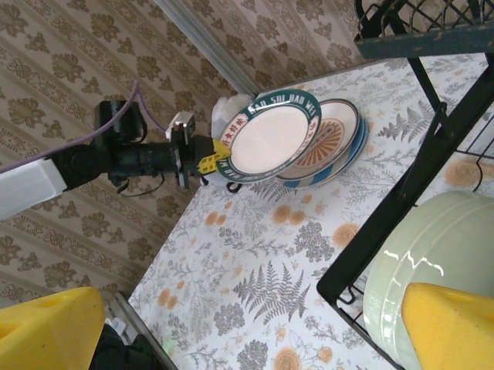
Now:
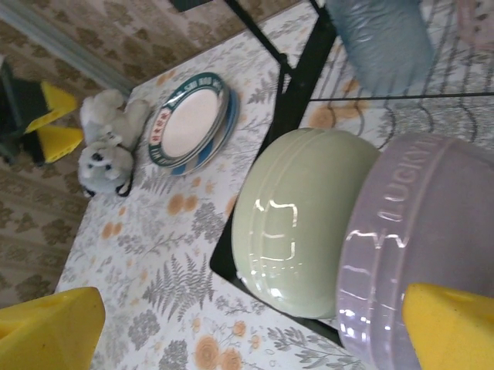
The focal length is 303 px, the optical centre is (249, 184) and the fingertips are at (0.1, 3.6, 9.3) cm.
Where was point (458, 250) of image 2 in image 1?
out of view
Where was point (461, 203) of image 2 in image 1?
out of view
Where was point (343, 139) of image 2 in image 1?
out of view
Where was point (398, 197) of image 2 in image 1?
out of view
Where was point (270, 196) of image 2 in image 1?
[424, 253]
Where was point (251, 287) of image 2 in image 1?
[371, 329]
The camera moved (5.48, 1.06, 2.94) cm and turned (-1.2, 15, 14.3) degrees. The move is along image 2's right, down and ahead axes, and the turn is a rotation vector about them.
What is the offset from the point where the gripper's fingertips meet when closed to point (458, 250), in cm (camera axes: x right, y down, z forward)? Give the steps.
Match in image 1: out of view, so can't triangulate
Estimated depth ≈ 13.4 cm
Right of the camera ≈ 9.4 cm
Down from the camera ≈ 2.9 cm
Offset = (right, down, depth) - fingertips = (9.4, 2.9, 13.4) - (0.1, 3.6, 9.3) = (9.3, -0.7, 4.1) cm
Between the fingers? no
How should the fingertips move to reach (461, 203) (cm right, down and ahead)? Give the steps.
Match in image 1: out of view, so can't triangulate
Estimated depth ≈ 13.4 cm
Right of the camera ≈ 9.6 cm
Down from the camera ≈ 0.8 cm
Offset = (right, down, depth) - fingertips = (9.6, 0.8, 13.4) - (0.1, 3.6, 9.3) = (9.5, -2.8, 4.1) cm
Between the fingers? no
